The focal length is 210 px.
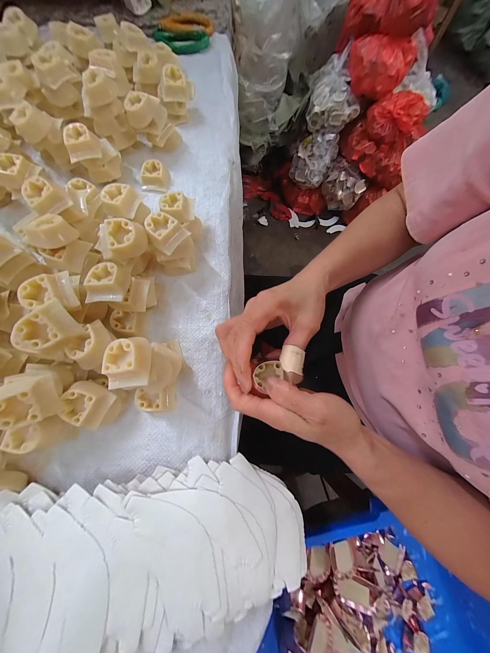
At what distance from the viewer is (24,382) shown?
18.2 cm

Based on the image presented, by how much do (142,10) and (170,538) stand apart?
0.843m

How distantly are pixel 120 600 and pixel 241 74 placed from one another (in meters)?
1.244

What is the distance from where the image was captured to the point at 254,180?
1.108 m

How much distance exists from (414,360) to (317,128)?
1.143 m

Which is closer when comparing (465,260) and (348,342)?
(465,260)

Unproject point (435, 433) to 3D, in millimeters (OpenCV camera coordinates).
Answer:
(174, 98, 194)

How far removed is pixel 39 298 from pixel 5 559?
0.780ft

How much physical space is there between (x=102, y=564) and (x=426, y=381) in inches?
13.07

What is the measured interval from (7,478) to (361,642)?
53.2 cm

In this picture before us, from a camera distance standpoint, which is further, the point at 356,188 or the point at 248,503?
the point at 356,188

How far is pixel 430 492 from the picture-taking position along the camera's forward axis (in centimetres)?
18.3

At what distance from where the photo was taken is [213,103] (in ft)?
1.151

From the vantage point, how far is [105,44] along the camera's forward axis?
350 mm

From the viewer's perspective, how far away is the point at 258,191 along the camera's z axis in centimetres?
114.3

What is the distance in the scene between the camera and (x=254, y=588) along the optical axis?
20.0 cm

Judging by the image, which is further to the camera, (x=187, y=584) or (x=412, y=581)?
(x=412, y=581)

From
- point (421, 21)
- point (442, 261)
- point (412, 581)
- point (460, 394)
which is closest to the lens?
point (460, 394)

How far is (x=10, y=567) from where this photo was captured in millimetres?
189

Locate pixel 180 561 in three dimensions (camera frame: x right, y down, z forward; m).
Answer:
(-0.058, 0.212, 0.192)

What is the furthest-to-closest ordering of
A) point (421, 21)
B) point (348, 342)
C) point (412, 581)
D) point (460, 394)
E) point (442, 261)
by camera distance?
point (421, 21)
point (412, 581)
point (348, 342)
point (442, 261)
point (460, 394)

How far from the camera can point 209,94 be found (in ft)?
1.160

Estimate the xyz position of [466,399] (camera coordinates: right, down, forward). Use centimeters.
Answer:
(16.6, 5.5, 15.9)
